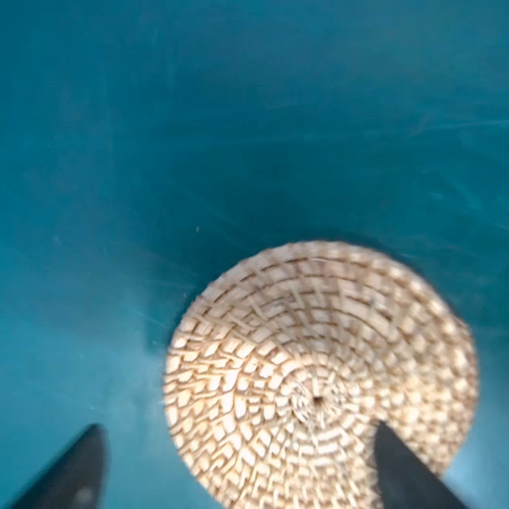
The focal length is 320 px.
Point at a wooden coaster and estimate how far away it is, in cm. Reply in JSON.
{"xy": [319, 344], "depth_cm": 10.7}
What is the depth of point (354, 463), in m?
0.115
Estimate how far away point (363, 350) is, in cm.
10.5
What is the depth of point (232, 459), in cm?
11.8
